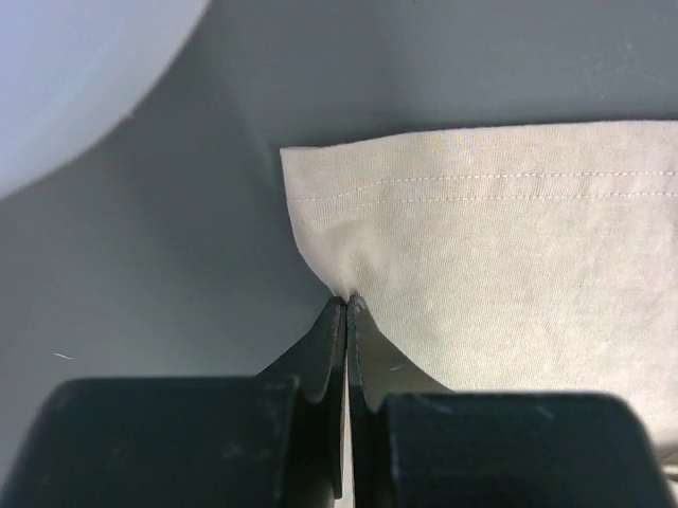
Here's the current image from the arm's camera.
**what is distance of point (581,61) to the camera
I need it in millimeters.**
116 millimeters

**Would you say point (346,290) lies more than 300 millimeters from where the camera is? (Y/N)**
N

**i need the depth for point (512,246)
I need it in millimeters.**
138 millimeters

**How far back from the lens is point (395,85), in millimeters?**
121 millimeters

